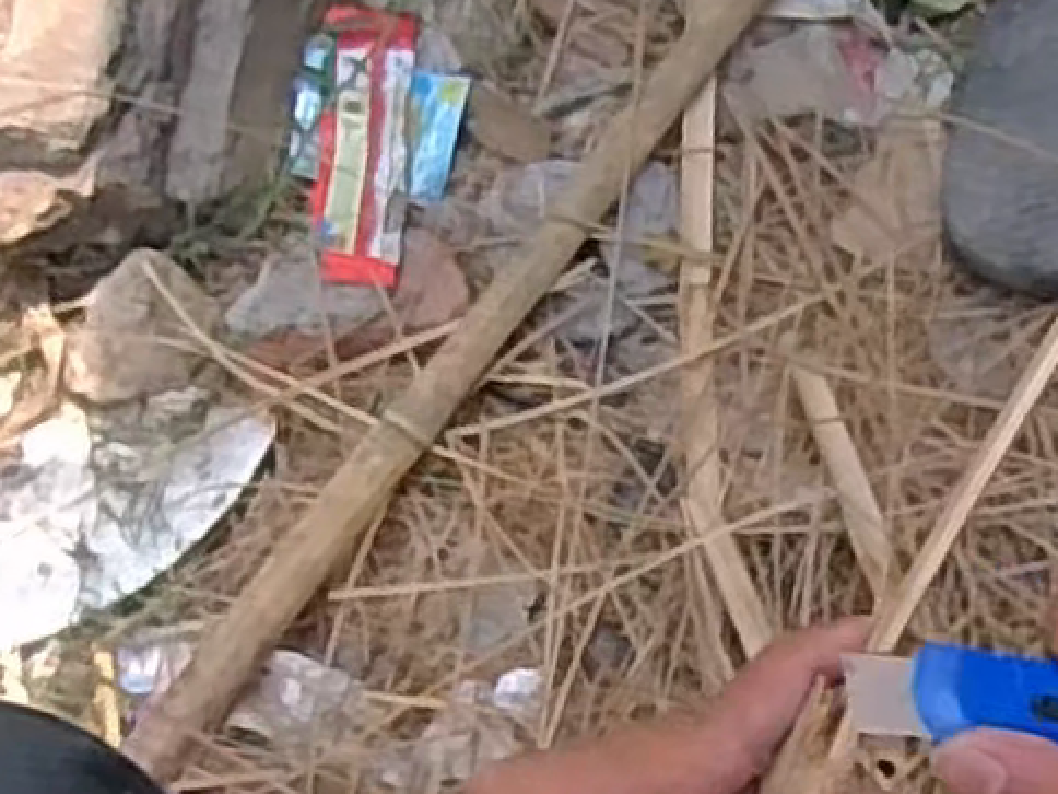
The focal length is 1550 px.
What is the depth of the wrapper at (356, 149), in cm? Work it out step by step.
Edge pixels: (375, 11), (351, 286)
Physical size ≈ 17.4 cm
Size in the image = √((375 - 351)² + (286 - 11)²) = 276 px
Depth = focal length · physical size / size in the image = 1550 · 17.4 / 276 = 97.7 cm
